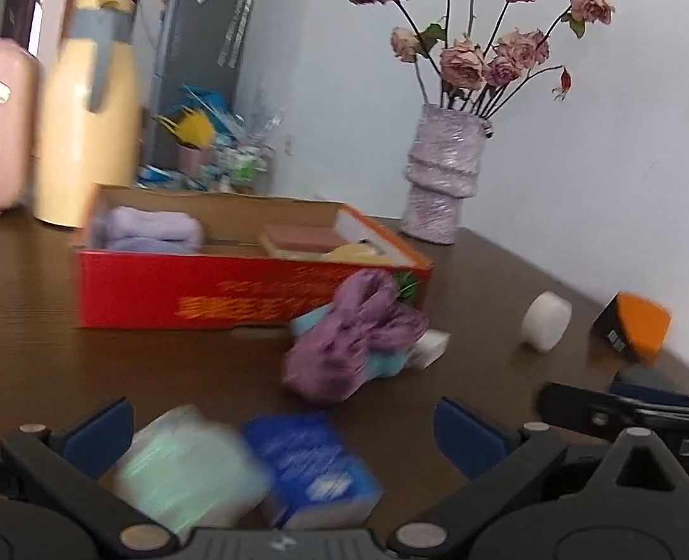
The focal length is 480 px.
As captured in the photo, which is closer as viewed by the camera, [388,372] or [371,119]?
[388,372]

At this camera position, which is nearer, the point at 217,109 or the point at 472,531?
the point at 472,531

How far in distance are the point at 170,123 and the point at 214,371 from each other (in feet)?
9.129

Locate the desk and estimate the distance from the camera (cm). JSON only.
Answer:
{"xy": [4, 328], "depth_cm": 30.9}

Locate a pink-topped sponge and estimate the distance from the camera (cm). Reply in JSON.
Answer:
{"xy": [301, 238], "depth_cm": 58.1}

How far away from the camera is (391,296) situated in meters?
0.374

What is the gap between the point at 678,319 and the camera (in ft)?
1.992

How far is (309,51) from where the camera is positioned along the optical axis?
1921 millimetres

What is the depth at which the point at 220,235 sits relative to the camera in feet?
1.914

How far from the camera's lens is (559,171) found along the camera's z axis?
825 mm

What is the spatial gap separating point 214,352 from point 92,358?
97 millimetres

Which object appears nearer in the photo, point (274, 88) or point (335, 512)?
point (335, 512)

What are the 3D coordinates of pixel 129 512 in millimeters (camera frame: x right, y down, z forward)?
(-31, 35, 59)

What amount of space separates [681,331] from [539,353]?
32.6 centimetres

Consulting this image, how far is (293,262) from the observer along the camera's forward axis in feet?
1.287

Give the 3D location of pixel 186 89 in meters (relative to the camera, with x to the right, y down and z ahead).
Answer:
(-0.930, -1.164, 2.593)

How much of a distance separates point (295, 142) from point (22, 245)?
1.688 metres

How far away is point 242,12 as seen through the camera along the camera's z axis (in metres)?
2.769

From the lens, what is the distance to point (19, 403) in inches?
9.62
